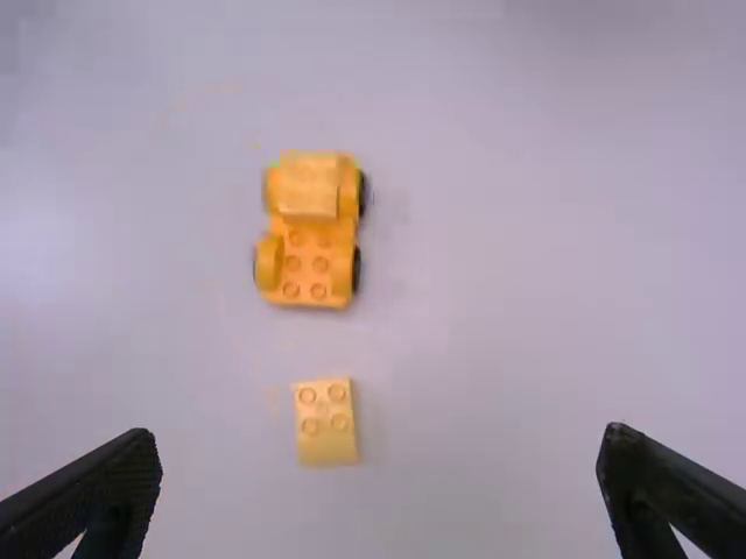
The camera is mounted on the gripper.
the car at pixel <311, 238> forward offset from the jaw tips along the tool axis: 18.7 centimeters
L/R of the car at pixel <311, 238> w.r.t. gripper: left
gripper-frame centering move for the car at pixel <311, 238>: 3.9 centimeters left / 2.1 centimeters down
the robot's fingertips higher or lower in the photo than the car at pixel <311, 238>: lower
